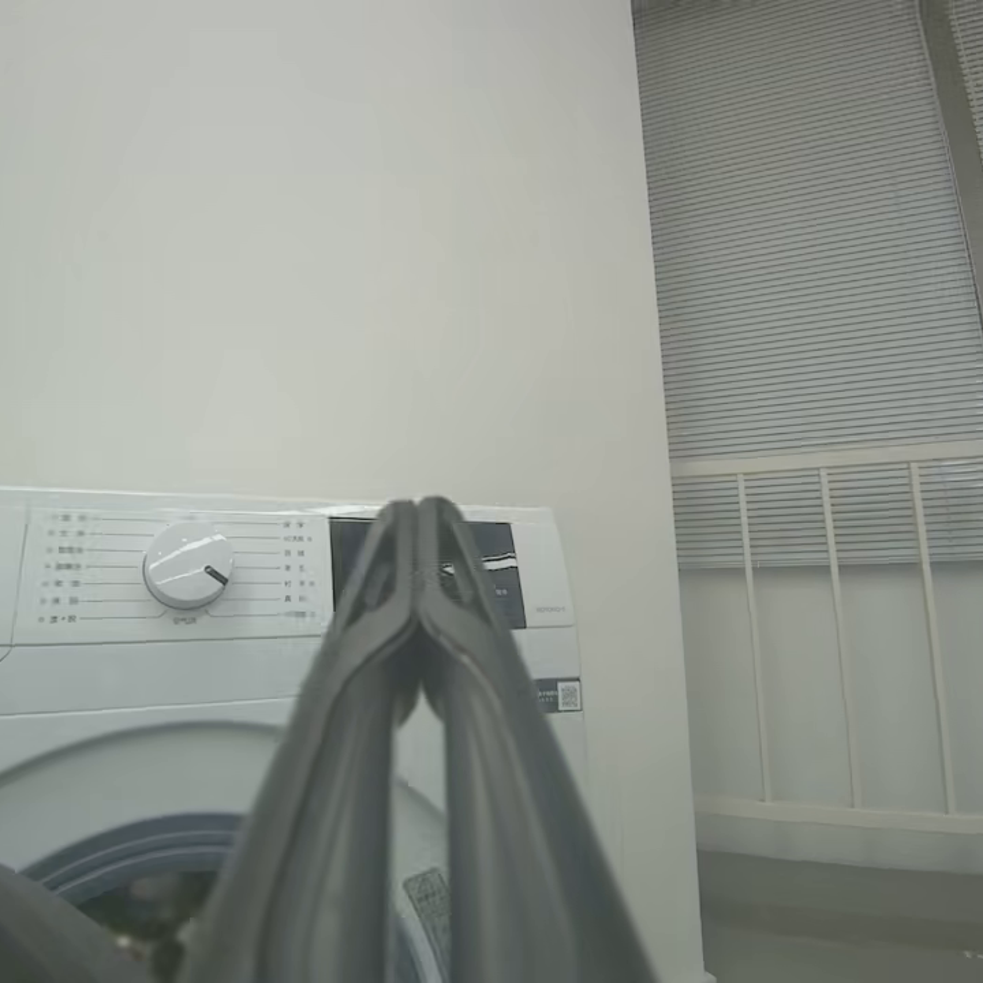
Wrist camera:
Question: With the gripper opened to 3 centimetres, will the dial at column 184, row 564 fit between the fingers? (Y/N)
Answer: N

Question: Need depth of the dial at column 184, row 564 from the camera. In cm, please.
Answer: 43.2

